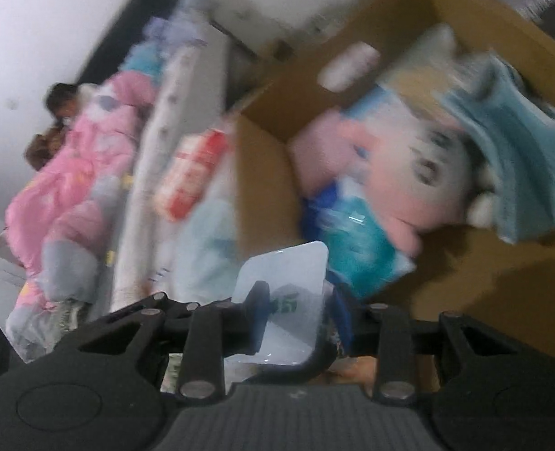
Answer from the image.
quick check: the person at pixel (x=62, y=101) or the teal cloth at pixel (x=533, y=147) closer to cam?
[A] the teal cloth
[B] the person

A

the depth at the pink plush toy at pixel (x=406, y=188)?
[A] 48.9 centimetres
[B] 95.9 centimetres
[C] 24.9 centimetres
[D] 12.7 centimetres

C

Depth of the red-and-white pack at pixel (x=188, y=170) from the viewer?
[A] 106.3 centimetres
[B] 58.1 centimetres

B

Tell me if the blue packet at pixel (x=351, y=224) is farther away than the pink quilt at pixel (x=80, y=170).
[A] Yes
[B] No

B

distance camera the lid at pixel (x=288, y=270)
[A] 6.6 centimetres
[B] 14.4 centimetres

B

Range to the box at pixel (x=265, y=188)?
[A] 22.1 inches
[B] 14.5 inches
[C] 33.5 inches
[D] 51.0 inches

B

